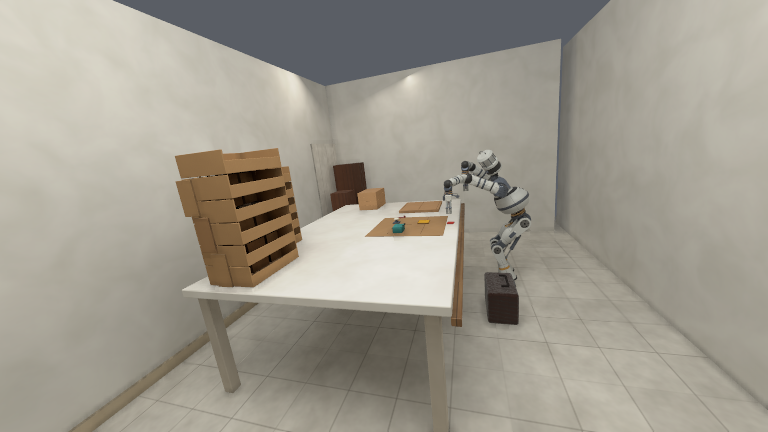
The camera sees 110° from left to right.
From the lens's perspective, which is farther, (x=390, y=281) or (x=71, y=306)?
(x=71, y=306)

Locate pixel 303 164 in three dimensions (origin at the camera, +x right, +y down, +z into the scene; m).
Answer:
(-1.099, -0.703, 3.699)

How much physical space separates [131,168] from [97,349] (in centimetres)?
112.5

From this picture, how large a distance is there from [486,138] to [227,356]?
3831 millimetres

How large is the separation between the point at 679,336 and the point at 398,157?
349.7 cm

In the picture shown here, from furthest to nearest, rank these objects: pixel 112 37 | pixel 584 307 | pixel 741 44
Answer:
pixel 584 307
pixel 112 37
pixel 741 44

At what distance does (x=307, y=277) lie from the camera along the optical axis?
1.489 meters

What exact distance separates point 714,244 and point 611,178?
1.223m

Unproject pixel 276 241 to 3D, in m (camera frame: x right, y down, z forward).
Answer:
(-0.641, 0.152, 1.614)

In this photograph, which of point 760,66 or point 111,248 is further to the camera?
point 111,248

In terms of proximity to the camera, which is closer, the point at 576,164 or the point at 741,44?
the point at 741,44

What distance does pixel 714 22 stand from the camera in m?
1.473

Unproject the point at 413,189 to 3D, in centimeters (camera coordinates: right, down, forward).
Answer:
(47.5, -42.6, 435.8)

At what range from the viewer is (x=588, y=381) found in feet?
4.998

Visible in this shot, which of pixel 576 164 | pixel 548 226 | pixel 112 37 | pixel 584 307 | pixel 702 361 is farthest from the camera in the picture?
pixel 548 226

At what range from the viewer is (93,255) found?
5.263ft

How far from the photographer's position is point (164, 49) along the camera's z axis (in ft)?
6.652

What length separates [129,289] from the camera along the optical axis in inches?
69.57

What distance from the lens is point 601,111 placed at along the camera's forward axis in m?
2.727

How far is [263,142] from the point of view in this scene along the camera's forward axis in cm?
298.3

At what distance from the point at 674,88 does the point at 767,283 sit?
4.139 ft

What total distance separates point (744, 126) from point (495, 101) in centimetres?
266.0

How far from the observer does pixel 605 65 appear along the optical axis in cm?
261.8
